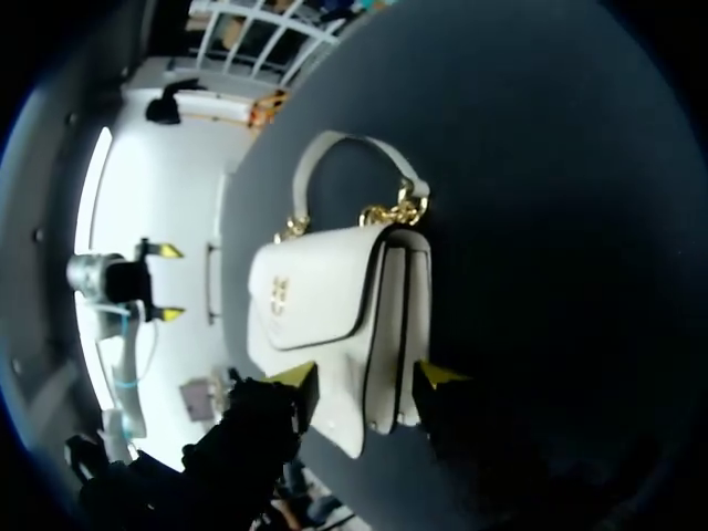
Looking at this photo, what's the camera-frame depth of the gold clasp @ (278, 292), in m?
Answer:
0.174 meters from the camera.
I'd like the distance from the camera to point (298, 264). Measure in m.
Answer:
That's 0.155 meters.
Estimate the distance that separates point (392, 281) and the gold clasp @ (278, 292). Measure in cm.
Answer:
Around 9.9 centimeters, point to point.
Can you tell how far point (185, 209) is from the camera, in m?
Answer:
1.885 meters.
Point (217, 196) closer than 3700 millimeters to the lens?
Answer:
yes
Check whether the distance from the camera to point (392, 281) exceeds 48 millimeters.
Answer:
yes
